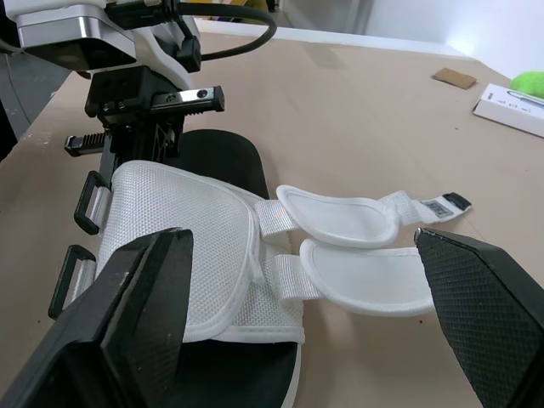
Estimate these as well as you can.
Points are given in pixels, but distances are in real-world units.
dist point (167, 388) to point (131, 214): 96 millimetres
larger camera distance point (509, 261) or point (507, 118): point (507, 118)
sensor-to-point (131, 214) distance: 149 millimetres
